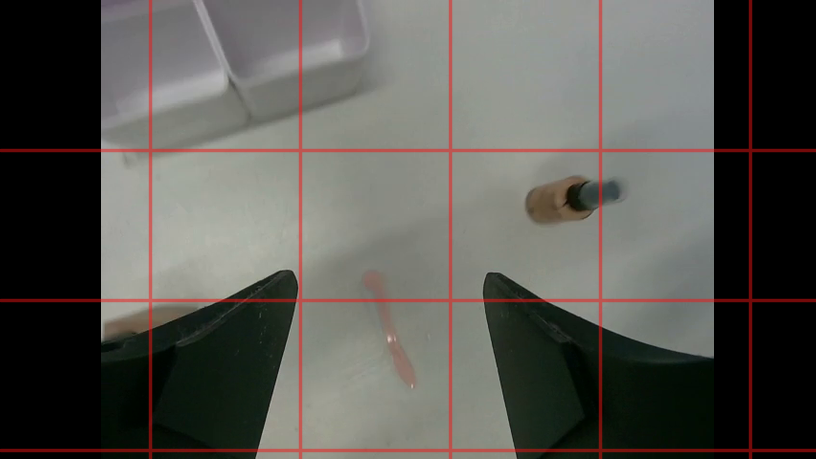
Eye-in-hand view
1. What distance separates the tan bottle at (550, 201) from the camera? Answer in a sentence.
It's 31.5 cm away.
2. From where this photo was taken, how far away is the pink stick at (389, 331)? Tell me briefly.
Estimated at 33.0 cm.
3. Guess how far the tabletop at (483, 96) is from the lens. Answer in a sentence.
It's 36.8 cm away.
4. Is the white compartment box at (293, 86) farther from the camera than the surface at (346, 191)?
No.
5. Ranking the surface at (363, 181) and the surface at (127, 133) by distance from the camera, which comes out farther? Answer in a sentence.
The surface at (363, 181) sits farther back.
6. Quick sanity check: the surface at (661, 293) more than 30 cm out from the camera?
Yes.
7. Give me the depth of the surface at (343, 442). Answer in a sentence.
I'd say 31.5 cm.
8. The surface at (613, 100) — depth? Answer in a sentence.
It's about 39.8 cm away.
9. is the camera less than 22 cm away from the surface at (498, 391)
No.
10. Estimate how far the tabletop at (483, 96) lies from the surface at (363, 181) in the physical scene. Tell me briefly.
~14.8 cm
